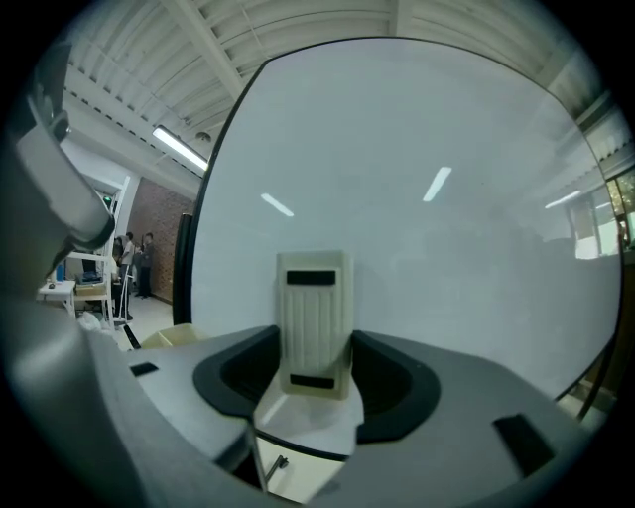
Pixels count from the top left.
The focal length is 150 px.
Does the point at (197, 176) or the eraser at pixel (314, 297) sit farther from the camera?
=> the point at (197, 176)
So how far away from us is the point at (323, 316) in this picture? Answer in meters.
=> 0.088m
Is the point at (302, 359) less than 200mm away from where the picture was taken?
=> yes
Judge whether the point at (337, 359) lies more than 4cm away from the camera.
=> yes
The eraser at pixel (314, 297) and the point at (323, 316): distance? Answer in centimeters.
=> 1.3cm
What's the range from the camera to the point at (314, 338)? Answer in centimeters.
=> 8.9cm
